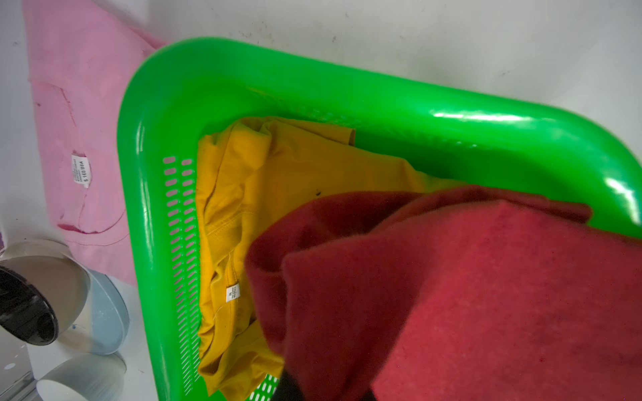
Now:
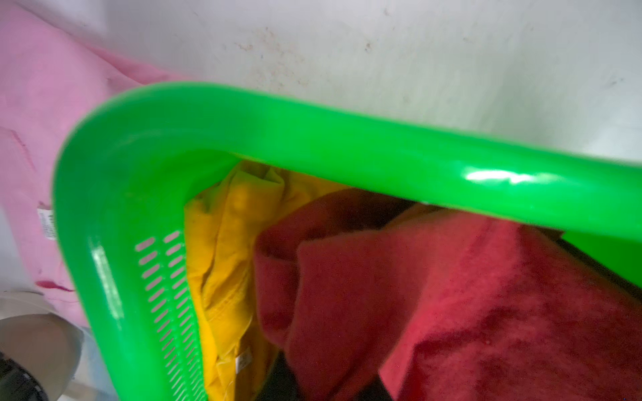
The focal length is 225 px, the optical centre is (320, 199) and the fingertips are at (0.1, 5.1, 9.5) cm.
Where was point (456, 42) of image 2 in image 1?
[395, 39]
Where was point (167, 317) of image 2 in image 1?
[177, 226]
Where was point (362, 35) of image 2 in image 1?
[330, 31]
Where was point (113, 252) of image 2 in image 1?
[149, 157]
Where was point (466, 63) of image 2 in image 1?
[403, 54]
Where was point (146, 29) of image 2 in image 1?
[175, 18]
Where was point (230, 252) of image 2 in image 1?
[227, 182]
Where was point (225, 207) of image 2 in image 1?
[227, 146]
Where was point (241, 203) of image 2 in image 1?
[238, 147]
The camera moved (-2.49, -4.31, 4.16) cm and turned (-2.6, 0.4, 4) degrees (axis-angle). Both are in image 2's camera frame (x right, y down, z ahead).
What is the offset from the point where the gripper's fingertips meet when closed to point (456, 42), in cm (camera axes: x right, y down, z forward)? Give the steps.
Match in image 1: (395, 39)
Lens distortion: small
Corrected for the turn = (395, 39) rotated by (2.6, -0.4, -4) degrees = (384, 18)
Shift in x = 384 − 456 = -72 px
Pixels from centre = 384 − 320 = 64 px
Depth = (focal length × move right − pixels from centre × move ahead) / shift = (225 × (-2.49) − 64 × 4.16) / (-72) = (-560.25 − 266.24) / (-72) = -826.49 / (-72) = 11.5 cm
Right of the camera ≈ 7.0 cm
Down from the camera ≈ -7.5 cm
Offset = (right, down, depth) − fingertips = (7.0, -7.5, 11.5) − (0.1, 5.1, 9.5) = (6.9, -12.6, 2.0) cm
Is that point where the fingertips would close? no
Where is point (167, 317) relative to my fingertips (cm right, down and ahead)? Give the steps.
Match in image 1: (177, 226)
Lens distortion: small
Corrected for the turn = (177, 226) rotated by (2.6, -0.4, -4) degrees = (177, 226)
Shift in y = 226 − 317 = -91 px
Pixels from centre = 226 − 199 = 27 px
Depth = (focal length × move down − pixels from centre × move ahead) / shift = (225 × (-4.31) − 27 × 4.16) / (-91) = (-969.75 − 112.32) / (-91) = -1082.07 / (-91) = 11.9 cm
Right of the camera ≈ -8.1 cm
Down from the camera ≈ 5.9 cm
Offset = (right, down, depth) − fingertips = (-8.1, 5.9, 11.9) − (0.1, 5.1, 9.5) = (-8.2, 0.8, 2.4) cm
Is that point where the fingertips would close? no
